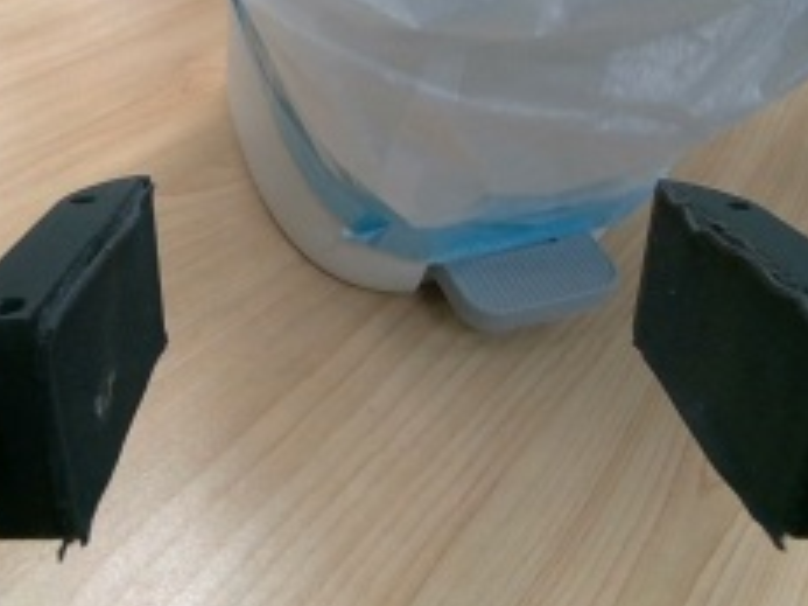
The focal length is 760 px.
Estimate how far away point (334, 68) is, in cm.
20.8
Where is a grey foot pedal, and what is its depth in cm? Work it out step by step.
Location: (526, 285)
Opposite edges: (519, 250), (536, 325)
Span in pixels = √((536 - 519)² + (325 - 250)²) = 77 px
Physical span ≈ 3.0 cm
Depth = focal length · physical span / span in pixels = 760 · 3.0 / 77 = 29.6 cm
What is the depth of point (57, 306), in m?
0.075
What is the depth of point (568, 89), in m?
0.201
